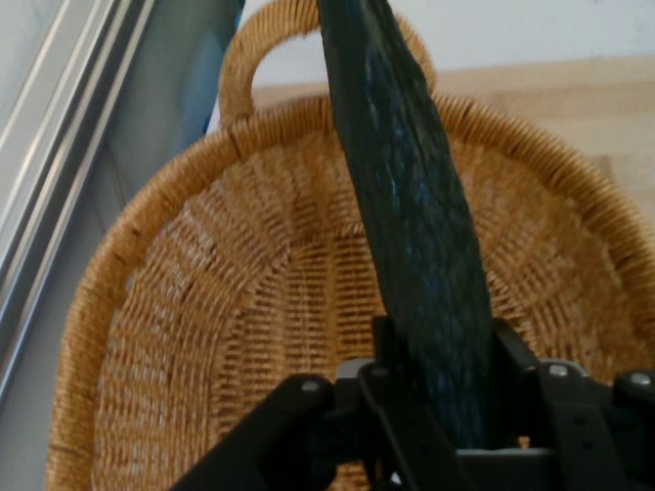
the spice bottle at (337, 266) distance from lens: Spice bottle not found.
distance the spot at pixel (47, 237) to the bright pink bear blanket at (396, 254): No bright pink bear blanket in view.
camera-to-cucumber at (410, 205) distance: 0.15m.
